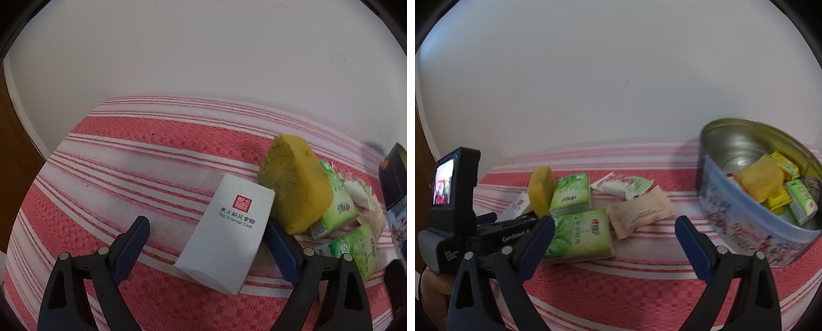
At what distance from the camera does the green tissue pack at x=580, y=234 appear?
5.7 in
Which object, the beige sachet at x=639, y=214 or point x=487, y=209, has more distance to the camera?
point x=487, y=209
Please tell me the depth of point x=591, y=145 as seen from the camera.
14.3 in
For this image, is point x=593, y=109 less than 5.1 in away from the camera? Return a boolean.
false
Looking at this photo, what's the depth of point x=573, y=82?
11.3 in
